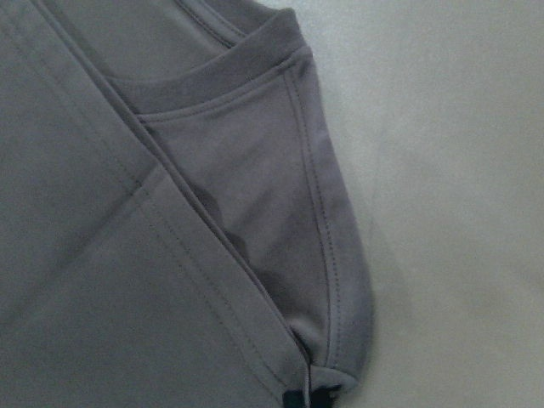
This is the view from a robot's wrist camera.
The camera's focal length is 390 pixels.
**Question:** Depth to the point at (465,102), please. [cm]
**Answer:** 16.1 centimeters.

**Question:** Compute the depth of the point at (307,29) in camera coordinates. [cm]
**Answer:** 17.5 centimeters.

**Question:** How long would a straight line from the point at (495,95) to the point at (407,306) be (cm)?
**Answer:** 9.3 centimeters.

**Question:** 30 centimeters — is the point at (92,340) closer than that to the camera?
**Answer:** Yes.

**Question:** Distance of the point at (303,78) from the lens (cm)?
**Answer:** 17.1 centimeters.

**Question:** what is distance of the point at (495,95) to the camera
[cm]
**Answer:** 16.0 centimeters.

